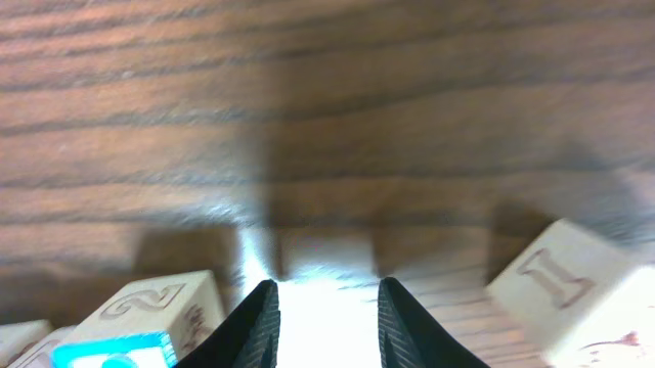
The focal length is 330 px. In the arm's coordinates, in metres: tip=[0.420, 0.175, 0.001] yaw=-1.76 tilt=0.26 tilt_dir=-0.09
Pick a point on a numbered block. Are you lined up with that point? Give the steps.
Numbered block: at (574, 289)
Where the gripper would land: (325, 286)
Offset right in the picture ~ 0.060 m
Offset up in the picture ~ 0.012 m
Picture right, in the arm's axes = (cos(yaw), sin(yaw)) = (cos(-1.76), sin(-1.76)) = (-0.188, -0.982)
Picture up, in the arm's axes = (-sin(yaw), cos(yaw)) = (0.982, -0.188)
Move = offset right * picture right + offset up * picture up = 0.060 * (-0.188, -0.982) + 0.012 * (0.982, -0.188) = (0.001, -0.061) m
Goal = tip + move = (0.420, 0.175) + (0.001, -0.061) = (0.421, 0.114) m
Length of the move = sqrt(0.001**2 + (-0.061)**2) = 0.061 m
Lined up (within 0.02 m)? 0.061 >= 0.02, so no
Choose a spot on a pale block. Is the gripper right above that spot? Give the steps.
Pale block: at (22, 335)
Where the gripper would land: (325, 286)
Offset right in the picture ~ -0.096 m
Offset up in the picture ~ -0.015 m
Picture right, in the arm's axes = (cos(yaw), sin(yaw)) = (cos(-1.76), sin(-1.76)) = (-0.188, -0.982)
Picture up, in the arm's axes = (-sin(yaw), cos(yaw)) = (0.982, -0.188)
Move = offset right * picture right + offset up * picture up = -0.096 * (-0.188, -0.982) + (-0.015) * (0.982, -0.188) = (0.003, 0.097) m
Goal = tip + move = (0.420, 0.175) + (0.003, 0.097) = (0.423, 0.272) m
Length of the move = sqrt(0.003**2 + 0.097**2) = 0.097 m
Lined up (within 0.02 m)? 0.097 >= 0.02, so no
